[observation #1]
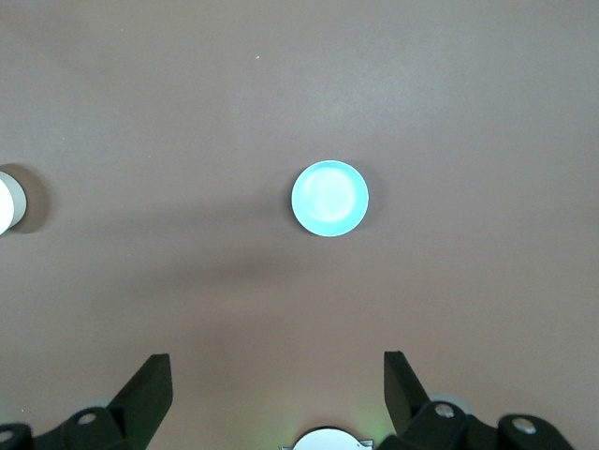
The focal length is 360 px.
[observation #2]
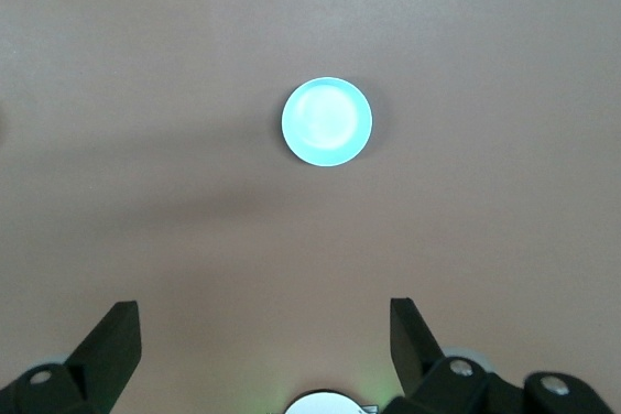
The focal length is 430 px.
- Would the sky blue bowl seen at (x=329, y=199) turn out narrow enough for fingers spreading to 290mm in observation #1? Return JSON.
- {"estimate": true}
